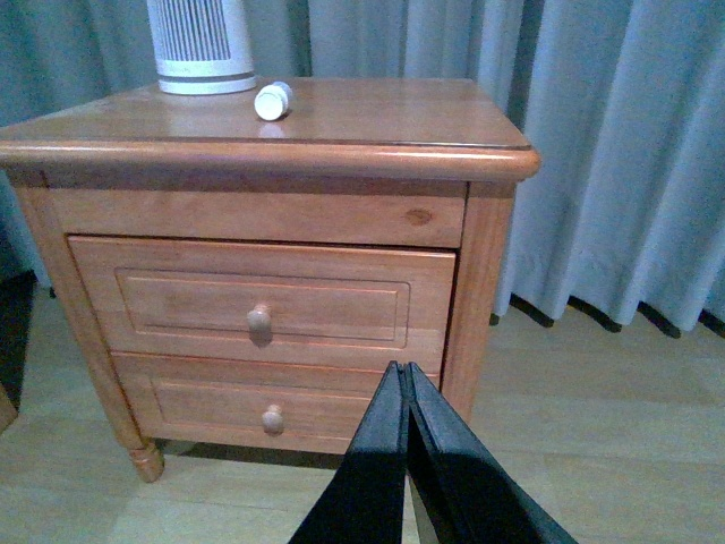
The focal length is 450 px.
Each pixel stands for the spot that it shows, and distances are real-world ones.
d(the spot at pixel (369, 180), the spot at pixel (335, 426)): 0.314m
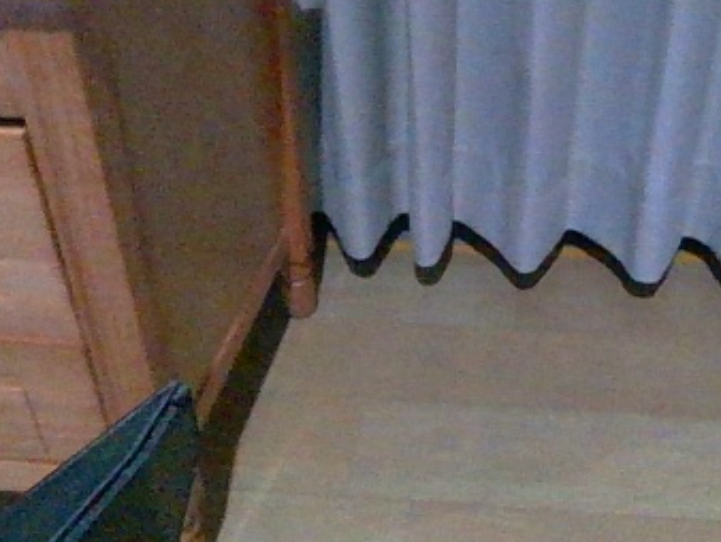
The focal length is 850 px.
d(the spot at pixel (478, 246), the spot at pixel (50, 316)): 0.645m
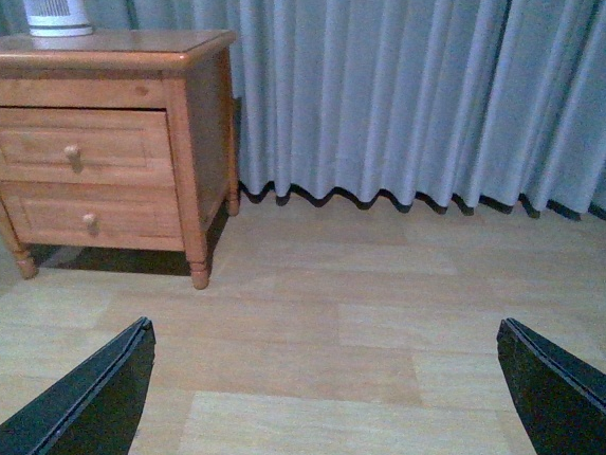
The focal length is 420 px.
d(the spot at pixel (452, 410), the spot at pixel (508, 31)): 0.831m
